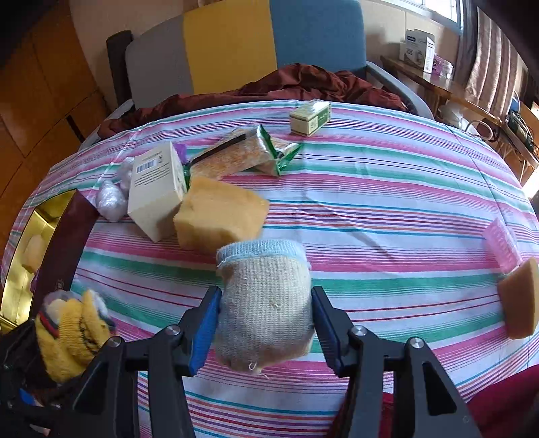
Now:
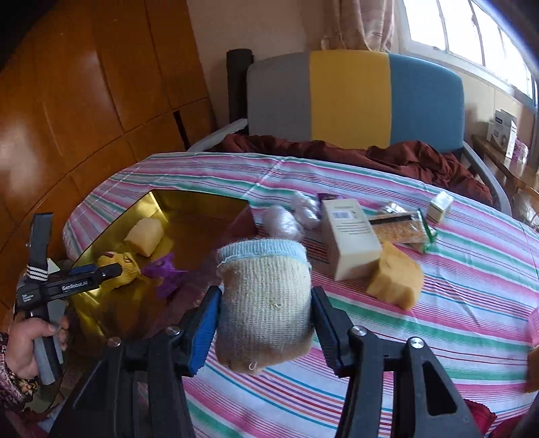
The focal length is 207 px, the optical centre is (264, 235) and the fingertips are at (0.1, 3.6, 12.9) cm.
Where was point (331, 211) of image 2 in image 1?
[137, 166]
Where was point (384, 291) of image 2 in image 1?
[196, 240]
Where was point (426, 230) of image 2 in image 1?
[267, 145]
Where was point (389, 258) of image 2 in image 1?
[195, 196]
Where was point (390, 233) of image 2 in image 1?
[216, 164]
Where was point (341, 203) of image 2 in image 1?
[151, 153]
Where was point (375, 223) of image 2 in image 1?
[201, 159]
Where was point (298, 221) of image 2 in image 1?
[122, 189]
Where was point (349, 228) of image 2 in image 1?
[148, 178]
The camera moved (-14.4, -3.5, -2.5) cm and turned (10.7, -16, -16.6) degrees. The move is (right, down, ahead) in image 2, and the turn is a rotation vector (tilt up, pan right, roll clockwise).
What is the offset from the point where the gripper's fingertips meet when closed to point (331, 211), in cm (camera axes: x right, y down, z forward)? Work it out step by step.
Same point in image 1: (137, 166)
Lens distortion: too large to triangulate
Depth by eye: about 25.2 cm
Right of the camera: about 8.5 cm
Down from the camera: about -3.0 cm
From the fingertips = (right, down, depth) - fingertips = (8.5, -3.0, 25.2) - (0.1, 3.6, 12.9) = (8.4, -6.6, 12.3) cm
Between the fingers? no
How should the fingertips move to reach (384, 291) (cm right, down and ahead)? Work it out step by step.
Same point in image 1: (196, 240)
Lens distortion: too large to triangulate
Depth by eye: about 19.3 cm
Right of the camera: about 13.0 cm
Down from the camera: about 6.1 cm
From the fingertips = (right, down, depth) - fingertips = (13.0, 6.1, 19.3) - (0.1, 3.6, 12.9) = (12.9, 2.5, 6.4) cm
Between the fingers? no
